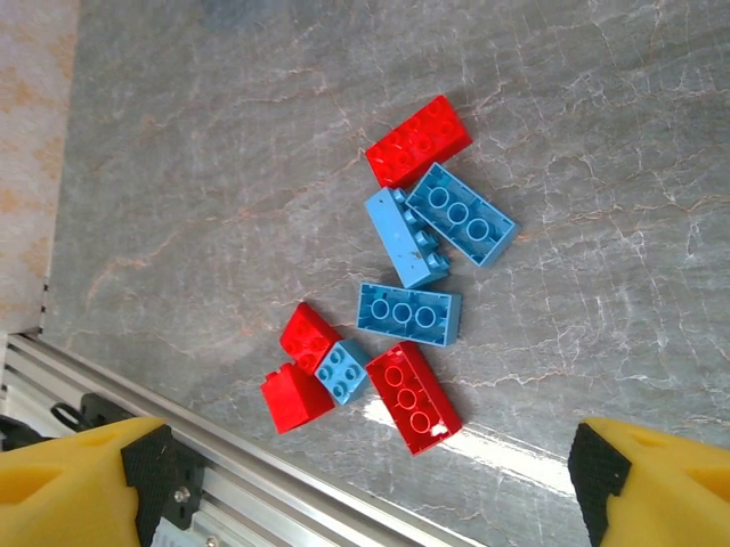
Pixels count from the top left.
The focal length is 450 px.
1. What distance is point column 434, row 32 from the camera at? Use a full sentence.
The camera is separated from point column 434, row 32 by 302 mm.
2. Let me know the depth of point column 159, row 503. Use a full sentence.
Point column 159, row 503 sits 88 mm from the camera.
3. dist point column 434, row 32 to point column 159, row 503? Use a full sentence.
Point column 434, row 32 and point column 159, row 503 sit about 311 mm from each other.
4. Estimate the distance from the camera to point column 347, row 19. Use a full sentence.
Looking through the camera, point column 347, row 19 is about 339 mm away.
5. Say which is nearer to the lens: point column 559, row 269 or point column 364, row 63. Use a full sentence.
Between point column 559, row 269 and point column 364, row 63, the lens is nearest to point column 559, row 269.
6. From where this photo was taken, how far away is point column 518, row 445? Use a full sentence.
The camera is separated from point column 518, row 445 by 264 mm.
7. Work out how far point column 389, row 321 is from the camera's viewpoint. Use a full sentence.
Seen from the camera, point column 389, row 321 lies at a depth of 298 mm.
